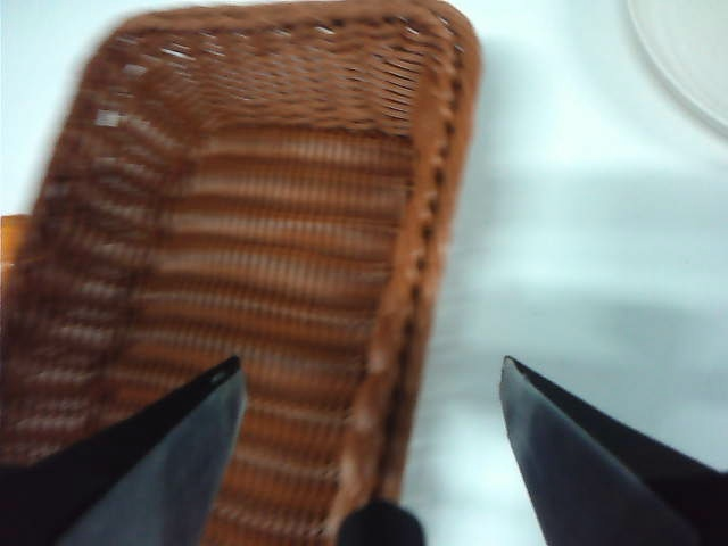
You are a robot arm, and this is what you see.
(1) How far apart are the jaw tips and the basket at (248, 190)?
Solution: 0.184 m.
